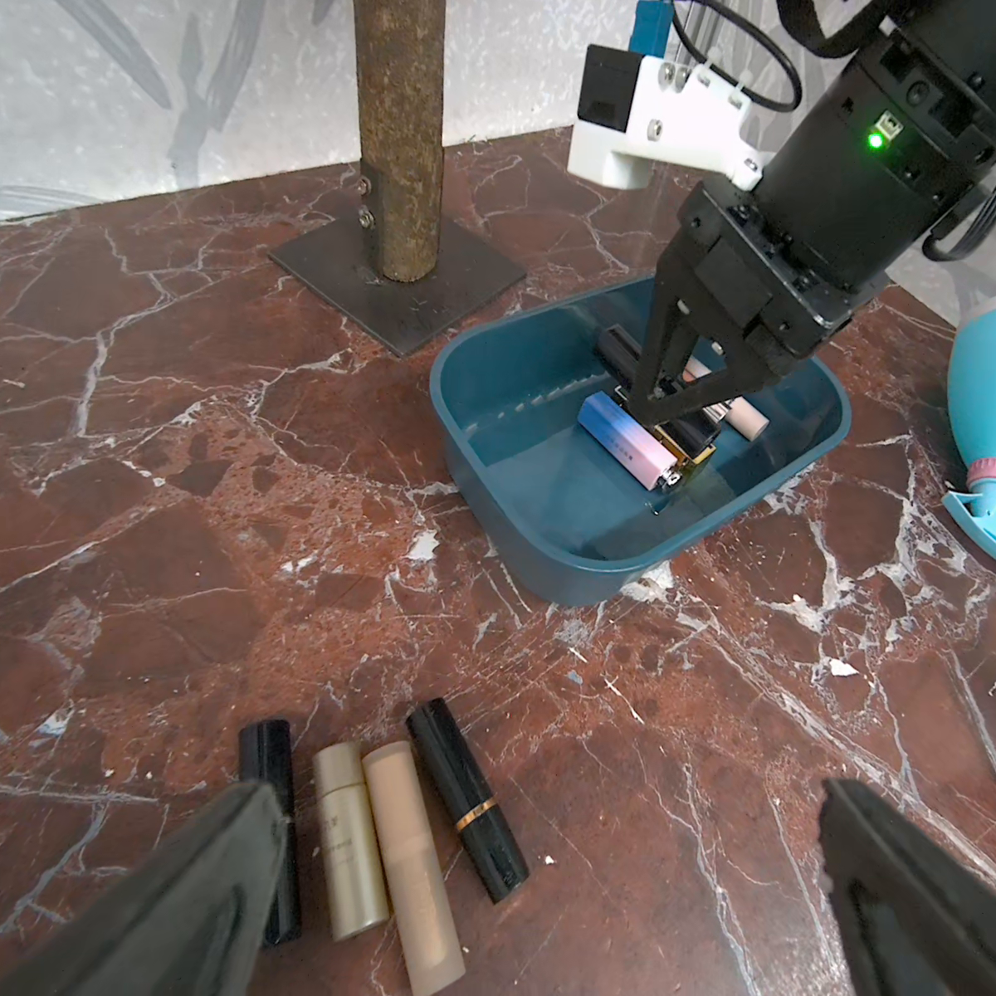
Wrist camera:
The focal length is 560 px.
[request] Figure out if the end effector must move up or down in its own image frame to point at the gold tube at (348, 837).
[reply] Down, in its own frame.
[request] Is the plain black tube at (269, 758) sitting left or right of the fingertips?
[reply] Left, no doubt.
[request] What move in the plane at right angles to the fingers makes the tool tip face the beige tube at (412, 861) head-on?
[reply] Move the gripper 5.2 cm to the left and 13.2 cm down.
[request] Does the gold tube at (348, 837) lie left or right of the jaws?
[reply] I'd say left.
[request] What's the approach-axis offset to the gold tube at (348, 837) from the fingertips?
[reply] About 7.7 cm.
[request] Along the line the hand is pointing, how far ahead of the fingertips does the plain black tube at (269, 758) lie?
[reply] Around 9.7 cm to go.
